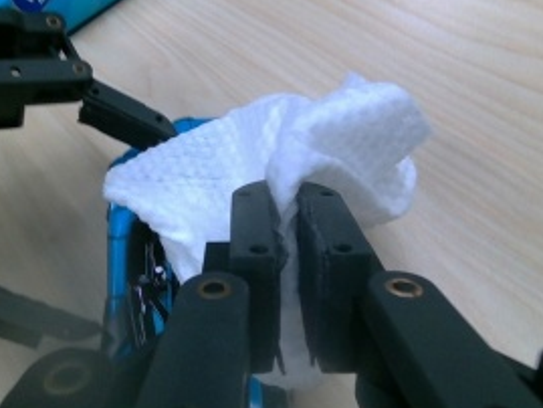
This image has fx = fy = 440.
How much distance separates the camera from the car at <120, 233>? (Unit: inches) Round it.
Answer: 7
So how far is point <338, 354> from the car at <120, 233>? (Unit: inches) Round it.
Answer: 5
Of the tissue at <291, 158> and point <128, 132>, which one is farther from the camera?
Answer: point <128, 132>
